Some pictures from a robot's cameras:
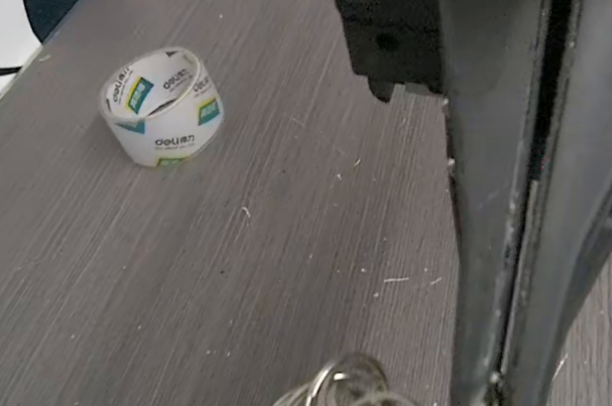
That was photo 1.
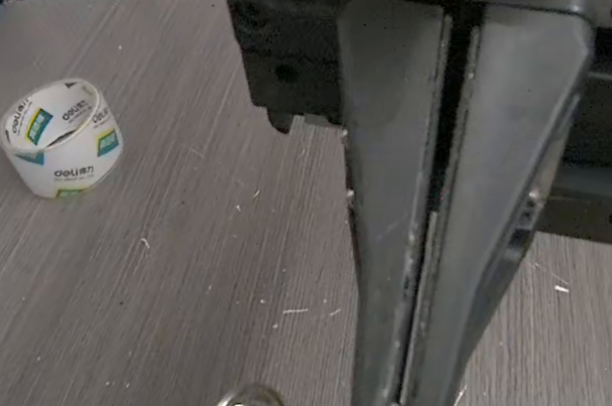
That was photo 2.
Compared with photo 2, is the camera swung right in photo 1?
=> No
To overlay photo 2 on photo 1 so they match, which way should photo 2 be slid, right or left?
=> Right
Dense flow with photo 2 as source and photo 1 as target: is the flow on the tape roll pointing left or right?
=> Right
